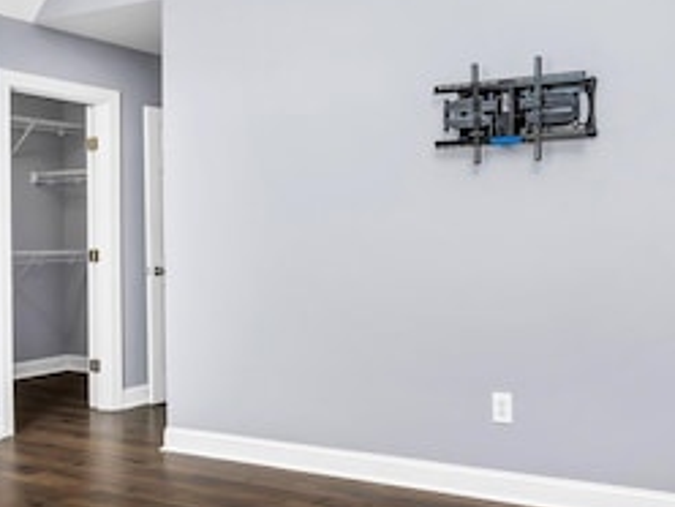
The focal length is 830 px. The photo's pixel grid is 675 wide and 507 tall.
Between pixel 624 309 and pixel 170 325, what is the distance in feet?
7.43

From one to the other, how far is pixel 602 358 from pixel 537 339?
0.26 metres

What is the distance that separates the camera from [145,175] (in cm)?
539

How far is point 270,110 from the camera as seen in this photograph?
3945mm

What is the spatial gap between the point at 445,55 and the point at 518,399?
144 centimetres

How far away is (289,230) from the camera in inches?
154

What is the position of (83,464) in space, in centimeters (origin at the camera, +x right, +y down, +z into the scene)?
(-122, 102, 410)

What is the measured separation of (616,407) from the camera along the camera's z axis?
10.2 ft

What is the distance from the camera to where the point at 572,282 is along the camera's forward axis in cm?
319

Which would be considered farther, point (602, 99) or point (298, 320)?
point (298, 320)

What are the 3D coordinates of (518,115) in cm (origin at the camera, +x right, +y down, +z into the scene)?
(72, -55, 325)

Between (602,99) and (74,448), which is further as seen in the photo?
(74,448)

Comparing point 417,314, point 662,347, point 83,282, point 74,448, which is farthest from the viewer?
point 83,282

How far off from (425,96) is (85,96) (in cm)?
253

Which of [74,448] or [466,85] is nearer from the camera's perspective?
[466,85]

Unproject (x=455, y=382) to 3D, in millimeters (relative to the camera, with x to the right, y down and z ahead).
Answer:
(502, 538, 3466)

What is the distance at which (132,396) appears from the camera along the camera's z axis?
17.7ft

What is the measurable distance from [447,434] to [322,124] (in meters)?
1.48

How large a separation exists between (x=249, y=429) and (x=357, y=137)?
151 centimetres

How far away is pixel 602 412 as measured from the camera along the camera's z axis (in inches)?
124

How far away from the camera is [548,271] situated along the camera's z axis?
128 inches

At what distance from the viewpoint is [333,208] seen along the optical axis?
3769 mm

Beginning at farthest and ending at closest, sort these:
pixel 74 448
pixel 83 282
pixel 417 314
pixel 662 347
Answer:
1. pixel 83 282
2. pixel 74 448
3. pixel 417 314
4. pixel 662 347
